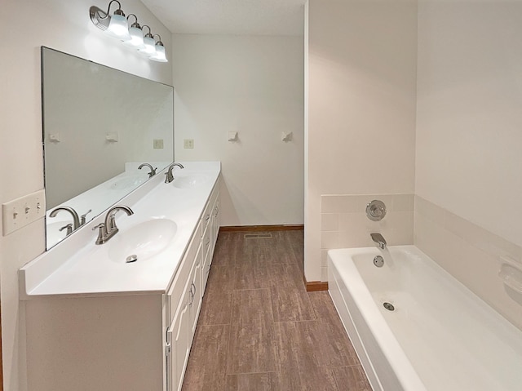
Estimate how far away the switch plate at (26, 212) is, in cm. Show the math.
Edge pixels: (43, 189), (3, 235)
Real size ~ 24.1 cm
Size in the image = sqrt((43 - 3)**2 + (235 - 189)**2) = 61 px
Focal length ~ 360 px
Distance from the camera = focal length * real size / size in the image = 360 * 24.1 / 61 = 142.2 cm
